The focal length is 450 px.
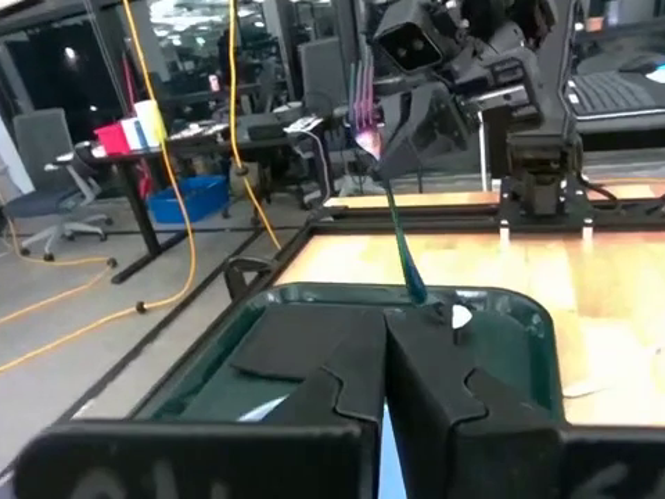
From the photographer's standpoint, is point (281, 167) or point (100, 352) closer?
point (100, 352)

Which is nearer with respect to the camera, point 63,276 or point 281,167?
point 63,276

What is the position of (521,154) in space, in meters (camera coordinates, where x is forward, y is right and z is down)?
(0.620, 0.262, -0.131)

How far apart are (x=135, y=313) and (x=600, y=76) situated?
2.311 meters

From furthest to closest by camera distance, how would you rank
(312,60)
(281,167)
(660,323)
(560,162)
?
1. (281,167)
2. (312,60)
3. (560,162)
4. (660,323)

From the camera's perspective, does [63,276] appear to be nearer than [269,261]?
No

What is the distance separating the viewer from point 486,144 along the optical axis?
36.95 inches

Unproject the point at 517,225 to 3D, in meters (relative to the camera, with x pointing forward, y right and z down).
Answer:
(0.649, 0.268, -0.035)

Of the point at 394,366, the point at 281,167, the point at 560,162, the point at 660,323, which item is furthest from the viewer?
the point at 281,167

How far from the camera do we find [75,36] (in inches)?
147.96

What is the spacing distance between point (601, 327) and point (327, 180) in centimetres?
195.7

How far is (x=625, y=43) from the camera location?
2.952 m

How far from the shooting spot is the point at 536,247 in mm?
615

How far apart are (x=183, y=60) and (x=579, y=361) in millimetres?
3982

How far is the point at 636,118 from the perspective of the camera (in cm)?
84.0

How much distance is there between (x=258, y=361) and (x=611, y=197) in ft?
1.858

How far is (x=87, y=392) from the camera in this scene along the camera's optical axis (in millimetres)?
1866

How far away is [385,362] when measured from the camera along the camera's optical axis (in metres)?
0.081

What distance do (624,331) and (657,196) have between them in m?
0.327

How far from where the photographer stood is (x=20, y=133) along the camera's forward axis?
349.7 cm

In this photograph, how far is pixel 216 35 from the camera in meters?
3.594

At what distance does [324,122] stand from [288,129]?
0.905ft

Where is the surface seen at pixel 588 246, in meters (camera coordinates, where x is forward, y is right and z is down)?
(0.594, 0.341, -0.004)
